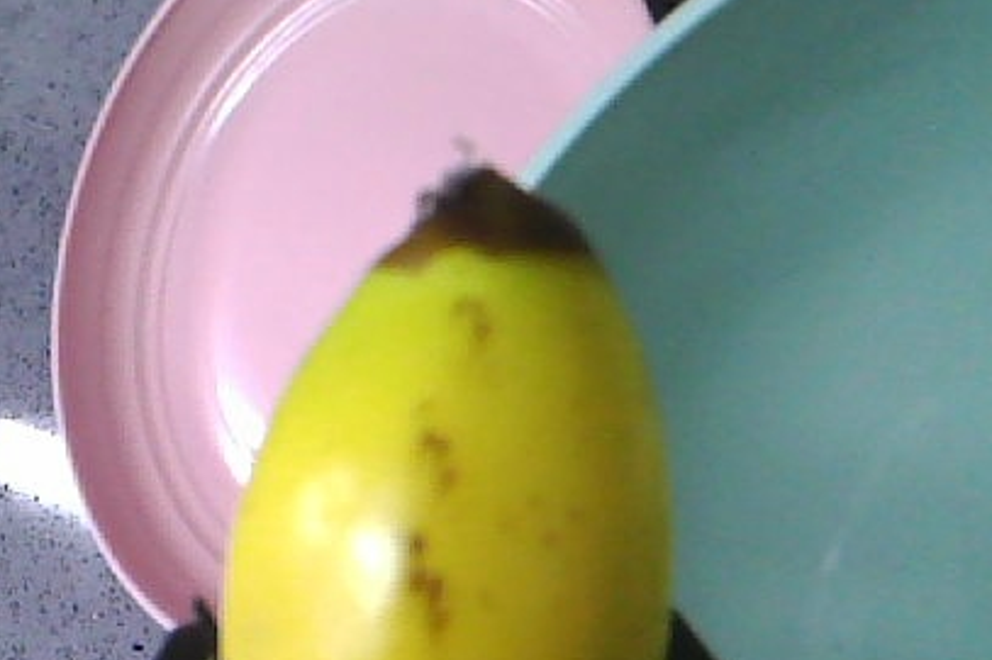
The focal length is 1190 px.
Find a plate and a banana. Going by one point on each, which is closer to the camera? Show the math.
Plate: at (410, 15), depth: about 30.3 cm
Banana: at (444, 617), depth: about 7.9 cm
Comparison: 7.9 < 30.3
Closer: banana
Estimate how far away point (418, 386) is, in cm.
8.4
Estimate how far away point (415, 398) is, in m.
0.083
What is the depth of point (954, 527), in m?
0.197
